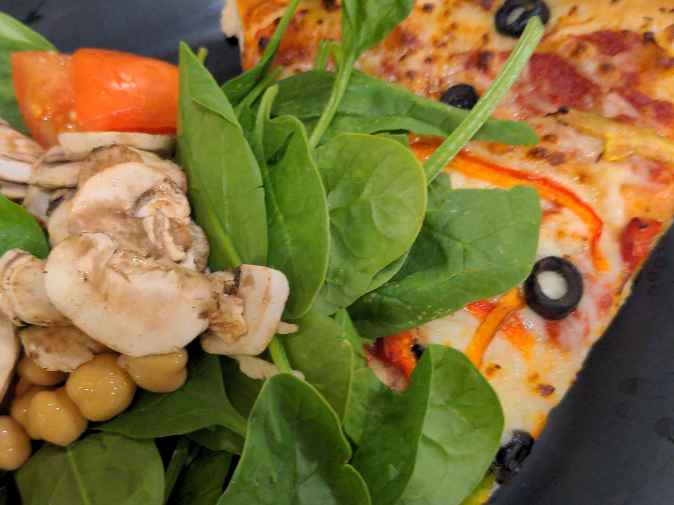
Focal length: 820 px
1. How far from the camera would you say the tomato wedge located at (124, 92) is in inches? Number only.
7.9
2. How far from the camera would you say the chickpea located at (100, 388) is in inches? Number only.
6.7
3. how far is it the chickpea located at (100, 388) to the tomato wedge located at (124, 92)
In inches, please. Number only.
3.0
